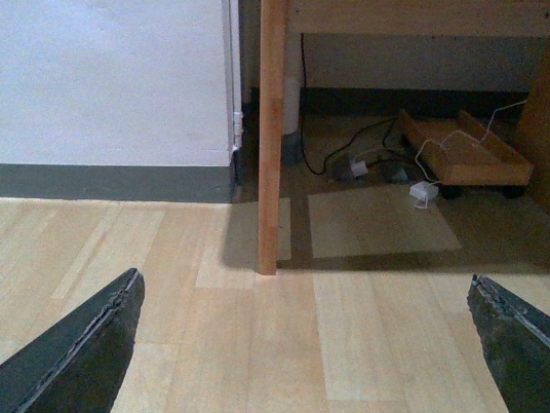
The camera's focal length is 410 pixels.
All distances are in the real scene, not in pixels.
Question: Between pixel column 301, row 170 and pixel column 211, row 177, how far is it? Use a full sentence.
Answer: The distance of pixel column 211, row 177 from pixel column 301, row 170 is about 17.3 in.

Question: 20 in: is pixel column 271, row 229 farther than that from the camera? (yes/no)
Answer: yes

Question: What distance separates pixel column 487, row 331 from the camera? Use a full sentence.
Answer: The camera sees pixel column 487, row 331 at a depth of 3.7 in.

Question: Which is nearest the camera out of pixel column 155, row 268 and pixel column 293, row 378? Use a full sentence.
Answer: Of pixel column 155, row 268 and pixel column 293, row 378, the camera is closer to pixel column 293, row 378.

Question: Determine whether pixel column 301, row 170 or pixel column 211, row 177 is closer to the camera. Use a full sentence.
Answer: In the comparison between pixel column 301, row 170 and pixel column 211, row 177, the closer to the camera is pixel column 211, row 177.

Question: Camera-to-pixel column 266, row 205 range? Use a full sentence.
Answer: Relative to the camera, pixel column 266, row 205 sits at a depth of 29.4 in.

